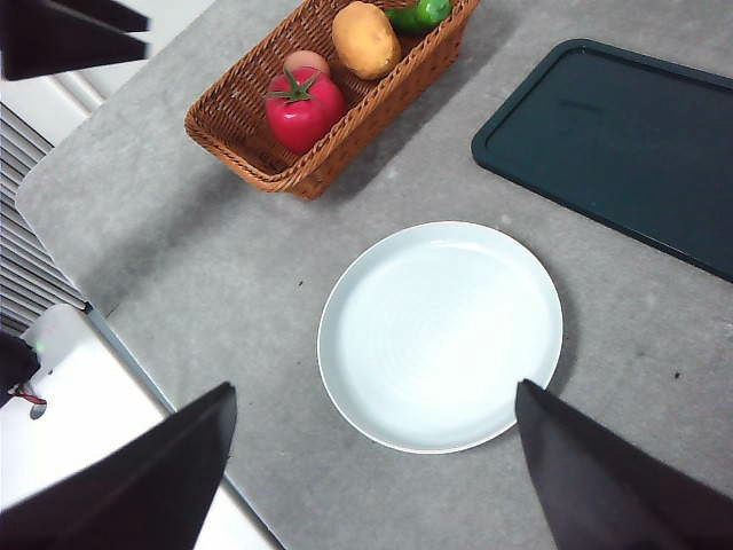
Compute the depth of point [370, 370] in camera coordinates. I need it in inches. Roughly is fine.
Roughly 16 in from the viewpoint.
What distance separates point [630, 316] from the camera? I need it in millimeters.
Maybe 358 mm.
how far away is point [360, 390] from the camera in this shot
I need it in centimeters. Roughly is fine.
39 cm from the camera.
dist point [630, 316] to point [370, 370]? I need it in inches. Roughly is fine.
Just about 7 in.
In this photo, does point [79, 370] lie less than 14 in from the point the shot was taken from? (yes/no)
no
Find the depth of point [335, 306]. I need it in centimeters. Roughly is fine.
Somewhere near 42 cm.
